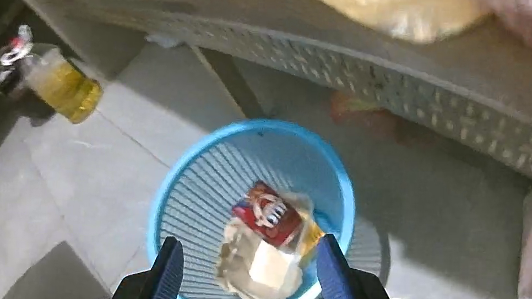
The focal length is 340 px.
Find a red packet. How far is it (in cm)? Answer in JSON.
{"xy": [260, 210], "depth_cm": 49.9}
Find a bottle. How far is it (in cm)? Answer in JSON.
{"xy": [61, 85], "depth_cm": 93.9}
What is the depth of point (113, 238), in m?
0.738
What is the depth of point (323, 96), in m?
0.683
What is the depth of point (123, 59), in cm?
105.3
